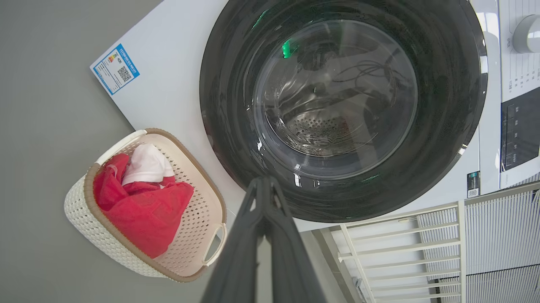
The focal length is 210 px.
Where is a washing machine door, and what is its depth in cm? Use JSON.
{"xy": [337, 101], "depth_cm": 38.5}
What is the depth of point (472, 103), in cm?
28.3
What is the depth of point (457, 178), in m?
0.40
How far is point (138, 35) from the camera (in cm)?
37.4
